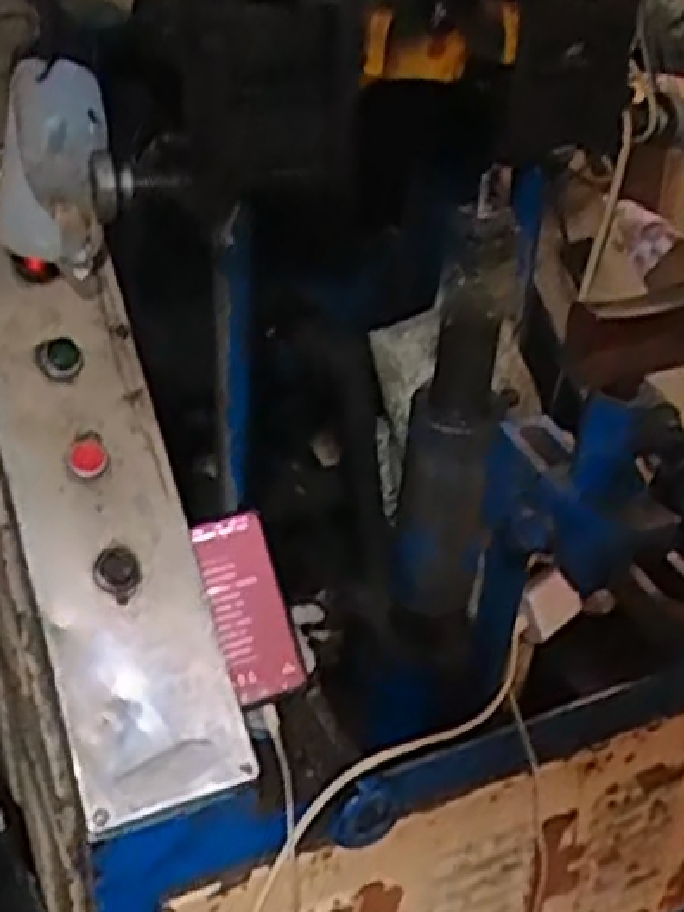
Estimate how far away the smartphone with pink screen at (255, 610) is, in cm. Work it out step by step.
Edge pixels: (218, 520), (275, 697)
Actual size ≈ 15.5 cm
Size in the image = √((275 - 218)² + (697 - 520)²) = 186 px
Focal length ≈ 1090 px
Depth = focal length × actual size / size in the image = 1090 × 15.5 / 186 = 90.8 cm
